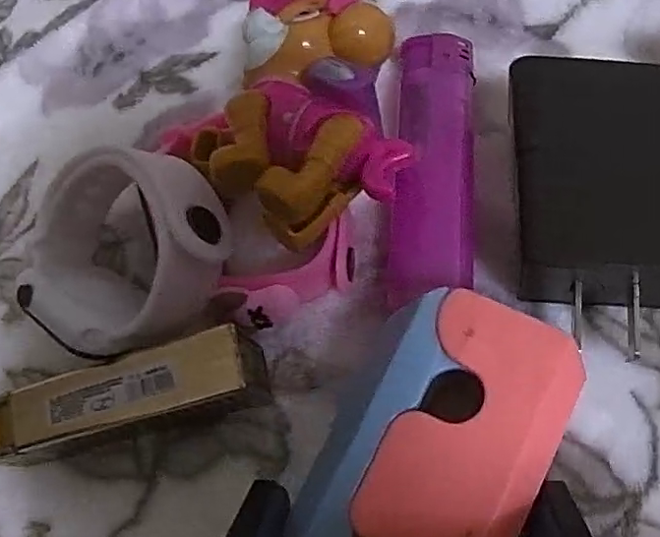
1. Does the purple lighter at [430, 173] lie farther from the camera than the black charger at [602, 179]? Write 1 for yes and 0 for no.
1
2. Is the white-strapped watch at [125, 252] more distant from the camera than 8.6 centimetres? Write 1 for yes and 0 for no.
1
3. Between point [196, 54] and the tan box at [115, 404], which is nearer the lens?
The nearer one is the tan box at [115, 404].
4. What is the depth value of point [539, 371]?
Looks like 10.6 centimetres.
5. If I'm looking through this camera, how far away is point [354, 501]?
The depth is 10.5 centimetres.
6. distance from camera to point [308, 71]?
It's 13.5 centimetres away.
